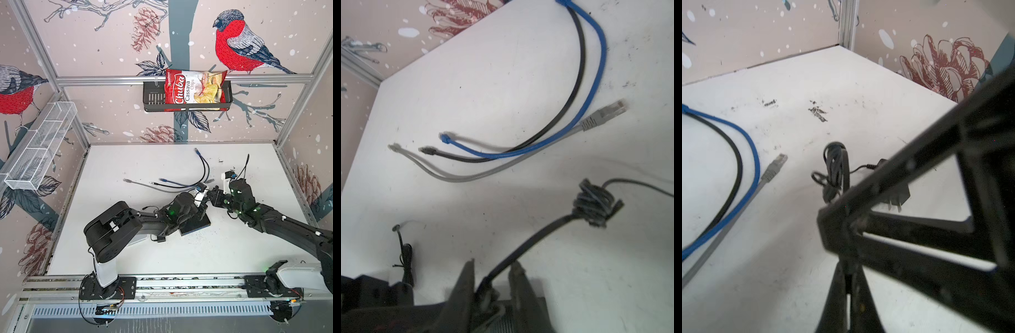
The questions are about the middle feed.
The lateral shift required before the jaws line up with the black plug at x=485, y=288 is 0.002 m left.
Aligning the fingers with the black plug at x=485, y=288, as seen in the wrist camera, takes a vertical move of 0.009 m down.
